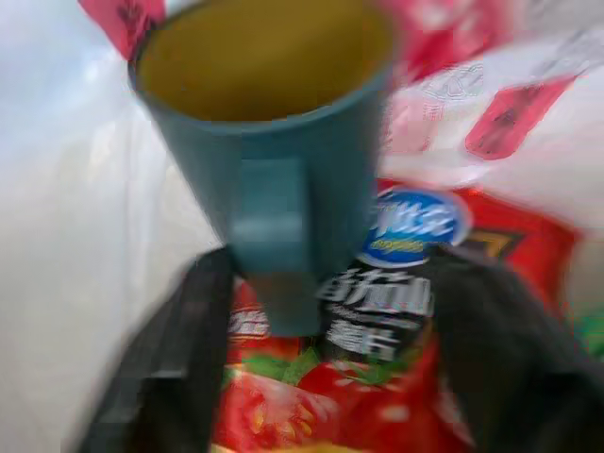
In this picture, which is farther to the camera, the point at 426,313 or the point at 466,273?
the point at 426,313

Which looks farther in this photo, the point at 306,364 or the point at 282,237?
the point at 306,364

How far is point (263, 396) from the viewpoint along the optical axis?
11.5 cm

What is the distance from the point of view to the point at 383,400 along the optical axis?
0.351ft

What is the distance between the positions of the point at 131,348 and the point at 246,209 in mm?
36

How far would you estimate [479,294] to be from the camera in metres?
0.073

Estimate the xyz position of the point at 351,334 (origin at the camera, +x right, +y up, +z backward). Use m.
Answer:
(0.017, -0.034, -0.118)

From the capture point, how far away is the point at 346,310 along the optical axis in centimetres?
12.3

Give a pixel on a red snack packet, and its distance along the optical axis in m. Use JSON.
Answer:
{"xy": [396, 330], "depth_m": 0.115}

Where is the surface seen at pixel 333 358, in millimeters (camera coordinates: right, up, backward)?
(11, -41, -116)

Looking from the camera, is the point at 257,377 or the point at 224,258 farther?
the point at 257,377

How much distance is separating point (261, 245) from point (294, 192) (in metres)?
0.014

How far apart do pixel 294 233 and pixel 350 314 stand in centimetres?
5.3

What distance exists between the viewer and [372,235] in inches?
5.31

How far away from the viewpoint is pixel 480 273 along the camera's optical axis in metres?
0.077

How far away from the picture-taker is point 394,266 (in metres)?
0.127

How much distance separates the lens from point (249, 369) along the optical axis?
0.119m

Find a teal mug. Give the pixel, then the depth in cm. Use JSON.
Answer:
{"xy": [275, 160], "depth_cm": 8.6}

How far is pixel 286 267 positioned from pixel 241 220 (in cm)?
1.5
